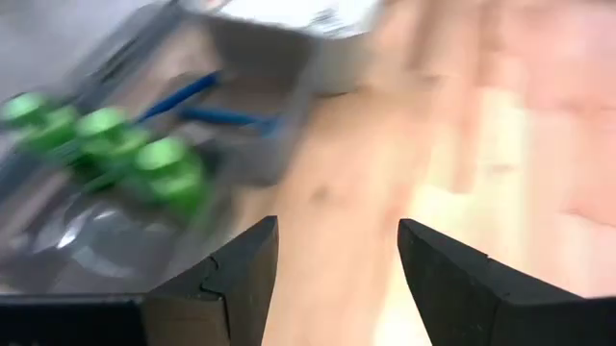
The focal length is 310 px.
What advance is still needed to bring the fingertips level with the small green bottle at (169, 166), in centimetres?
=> 8.7 cm
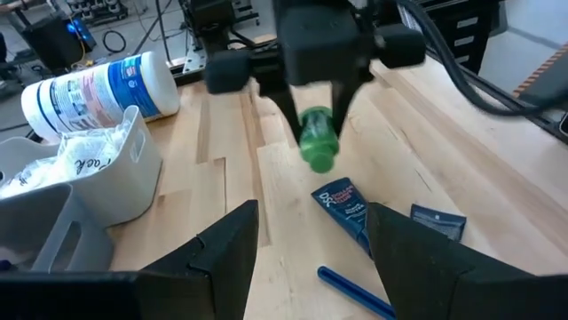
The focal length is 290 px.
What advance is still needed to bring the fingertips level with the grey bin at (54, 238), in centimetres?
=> 9.6 cm
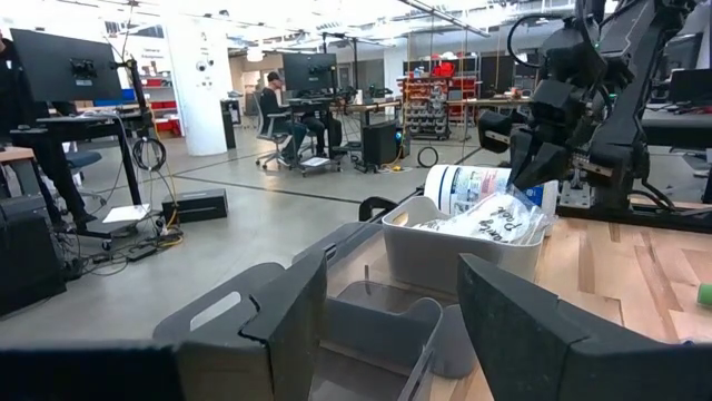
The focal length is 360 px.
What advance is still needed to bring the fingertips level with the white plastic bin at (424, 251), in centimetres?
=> 23.4 cm
